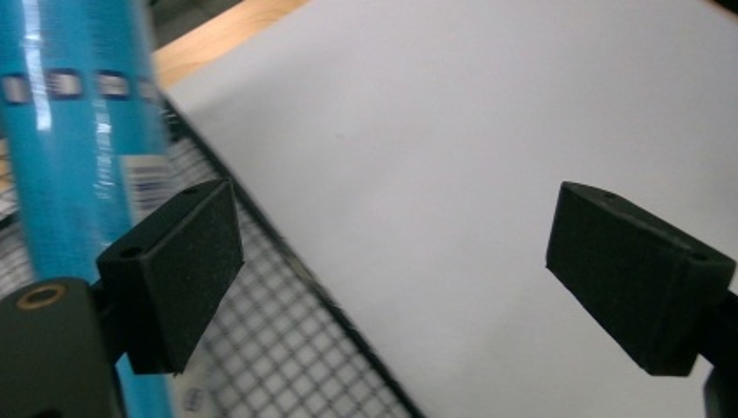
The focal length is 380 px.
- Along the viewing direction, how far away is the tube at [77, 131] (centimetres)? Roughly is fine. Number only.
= 15
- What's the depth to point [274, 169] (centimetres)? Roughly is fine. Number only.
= 29
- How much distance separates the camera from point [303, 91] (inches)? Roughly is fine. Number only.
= 12
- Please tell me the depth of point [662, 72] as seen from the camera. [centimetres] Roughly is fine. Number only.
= 33
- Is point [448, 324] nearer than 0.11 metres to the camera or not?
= no
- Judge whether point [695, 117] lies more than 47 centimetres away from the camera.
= no
